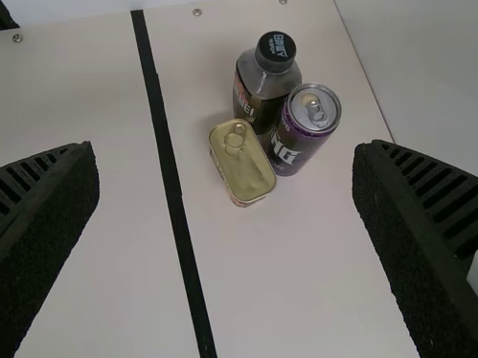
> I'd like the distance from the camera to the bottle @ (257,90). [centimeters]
40.3 centimeters
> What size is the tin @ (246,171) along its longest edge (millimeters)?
102 millimeters
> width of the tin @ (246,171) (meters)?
0.059 meters
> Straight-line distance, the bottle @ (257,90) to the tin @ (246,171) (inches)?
4.0 inches
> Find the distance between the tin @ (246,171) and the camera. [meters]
0.445 meters
